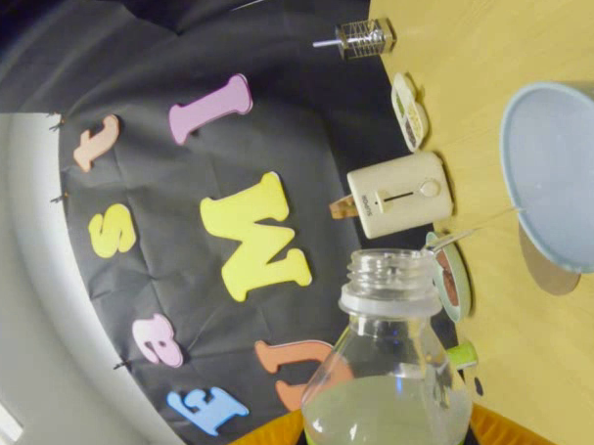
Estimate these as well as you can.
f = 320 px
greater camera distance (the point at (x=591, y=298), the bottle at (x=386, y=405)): point at (x=591, y=298)
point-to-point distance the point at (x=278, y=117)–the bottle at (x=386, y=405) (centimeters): 85.5
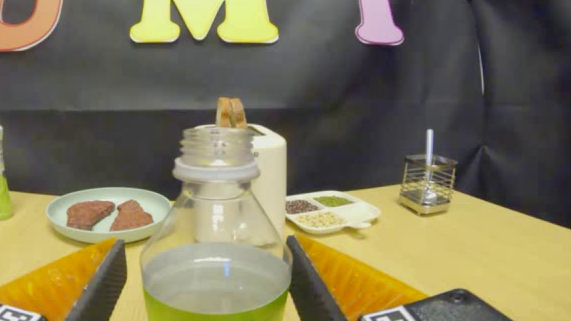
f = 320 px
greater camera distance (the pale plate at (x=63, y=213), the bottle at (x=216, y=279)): pale plate
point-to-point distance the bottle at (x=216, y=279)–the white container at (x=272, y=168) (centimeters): 28.7
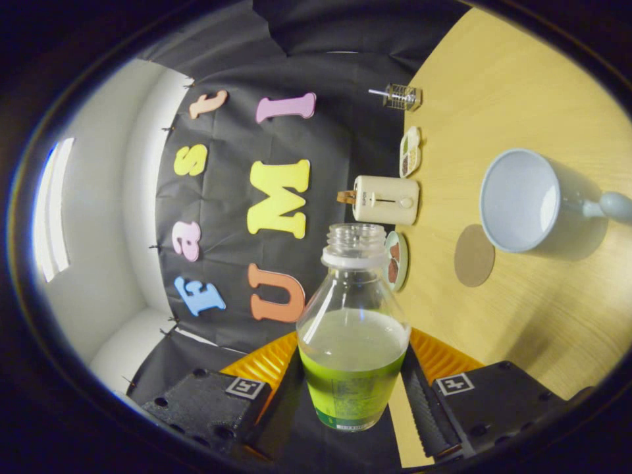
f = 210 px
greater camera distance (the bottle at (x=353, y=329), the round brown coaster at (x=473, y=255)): round brown coaster
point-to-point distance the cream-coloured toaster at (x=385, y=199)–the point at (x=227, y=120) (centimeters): 93.2
